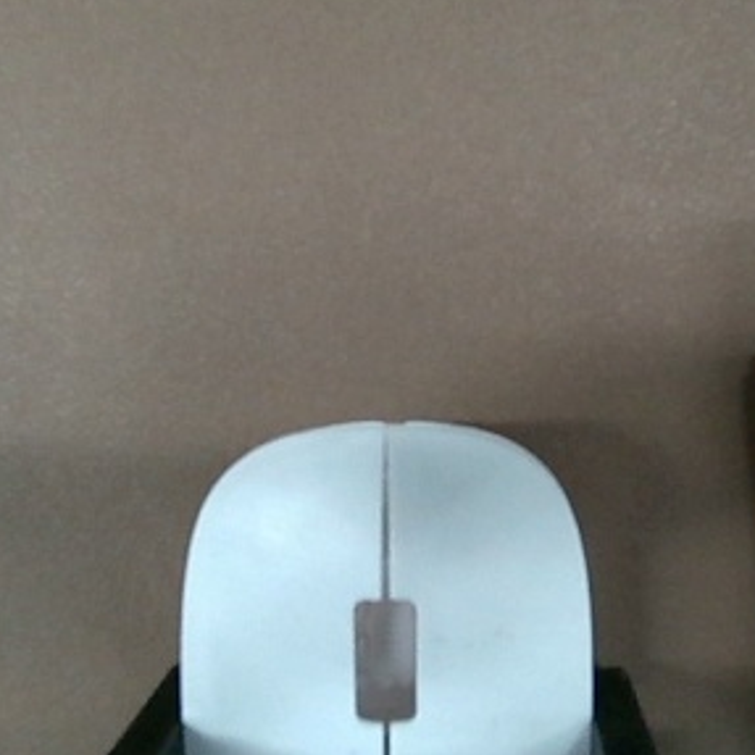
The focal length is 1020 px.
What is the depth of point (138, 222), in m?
0.15
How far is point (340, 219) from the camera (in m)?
0.15
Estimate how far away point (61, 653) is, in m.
0.15
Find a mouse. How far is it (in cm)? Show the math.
Position in the image: (385, 637)
Edges: (182, 706), (590, 706)
Apparent size = 590 - 182 = 408 px
Actual size ≈ 5.4 cm
Depth = focal length * actual size / apparent size = 1020 * 5.4 / 408 = 13.5 cm
